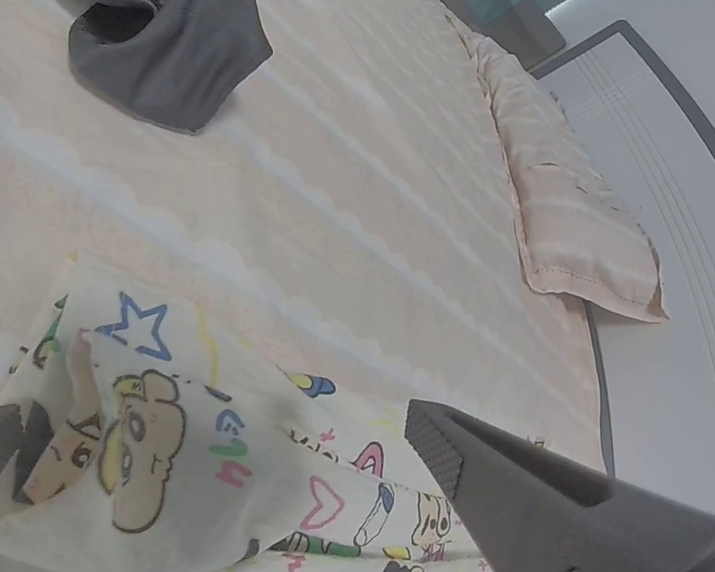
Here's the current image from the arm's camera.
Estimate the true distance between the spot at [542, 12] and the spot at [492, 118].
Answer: 98.1cm.
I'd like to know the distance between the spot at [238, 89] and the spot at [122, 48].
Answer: 9.4cm.
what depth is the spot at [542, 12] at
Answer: 134.3cm.
